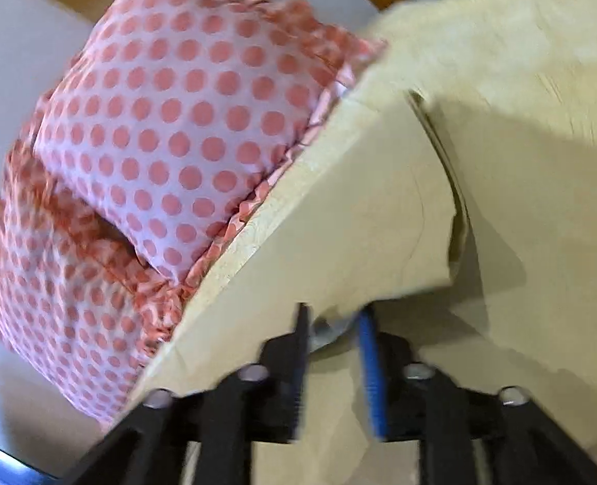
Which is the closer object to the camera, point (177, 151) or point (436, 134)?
point (436, 134)

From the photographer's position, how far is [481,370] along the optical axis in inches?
3.61

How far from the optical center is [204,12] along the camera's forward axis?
301 millimetres

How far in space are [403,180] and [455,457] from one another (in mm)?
139

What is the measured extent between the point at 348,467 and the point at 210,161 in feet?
1.091

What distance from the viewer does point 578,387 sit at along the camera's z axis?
60mm

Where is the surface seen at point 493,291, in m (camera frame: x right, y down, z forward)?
(0.073, 0.019, 0.102)

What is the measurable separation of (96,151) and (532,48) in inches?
18.23

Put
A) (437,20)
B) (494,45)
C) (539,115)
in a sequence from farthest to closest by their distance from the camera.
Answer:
(437,20) → (494,45) → (539,115)

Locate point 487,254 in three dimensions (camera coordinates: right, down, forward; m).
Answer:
(0.075, 0.005, 0.110)

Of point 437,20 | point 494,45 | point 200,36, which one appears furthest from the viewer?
point 200,36

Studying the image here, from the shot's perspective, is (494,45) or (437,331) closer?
(437,331)

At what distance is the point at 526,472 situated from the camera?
38 mm

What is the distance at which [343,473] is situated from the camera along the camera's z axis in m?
0.111

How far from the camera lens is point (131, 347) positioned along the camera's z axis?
1.524ft

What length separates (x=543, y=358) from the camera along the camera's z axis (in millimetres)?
74

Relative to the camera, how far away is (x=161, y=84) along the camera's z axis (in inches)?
12.50

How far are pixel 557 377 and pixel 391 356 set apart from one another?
5.7 cm

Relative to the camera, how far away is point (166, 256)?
0.417 m

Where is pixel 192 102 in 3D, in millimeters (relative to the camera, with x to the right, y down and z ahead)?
(-125, -159, 325)

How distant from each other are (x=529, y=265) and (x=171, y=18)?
1.408 ft

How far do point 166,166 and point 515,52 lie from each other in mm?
364

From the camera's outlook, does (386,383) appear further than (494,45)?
No
